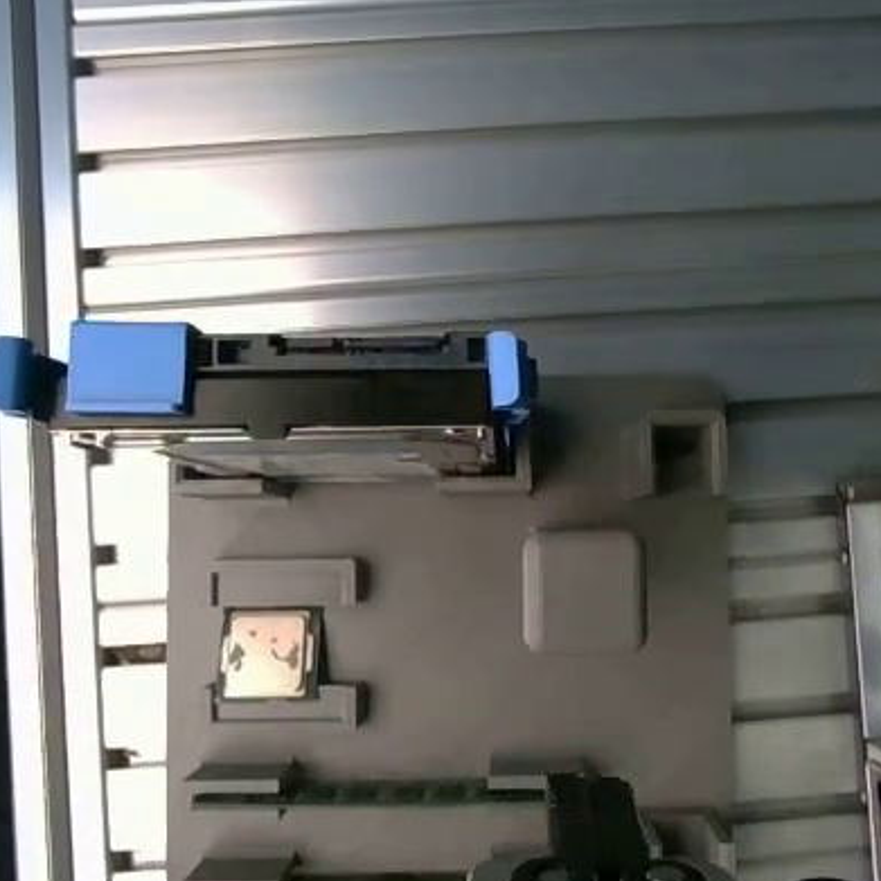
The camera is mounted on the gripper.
1. If you spun the picture half a turn, which of the disk or the processor chip at pixel [264, 650] would sit higher in the frame? Answer in JSON.
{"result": "the processor chip"}
2. To push the grey fixture toward the processor chip at pixel [264, 650], should I put my hand on the right or left side of the grey fixture, as seen from the camera? Answer in JSON.
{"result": "right"}
3. With columns numbered from the right edge, is the column shift that would bring the processor chip at pixel [264, 650] to the centre positive or negative? Answer in JSON.
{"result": "negative"}
4. Which has fewer pixel columns between it and the image's right edge: the grey fixture or the disk? Answer in JSON.
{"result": "the grey fixture"}
5. In the OpenGL convention, where the camera looks down the negative z axis, which object has the more negative z value, the processor chip at pixel [264, 650] or the disk? Answer in JSON.
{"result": "the processor chip"}
6. If the photo were a map with north at the top, would the disk be north of the processor chip at pixel [264, 650]? Answer in JSON.
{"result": "yes"}
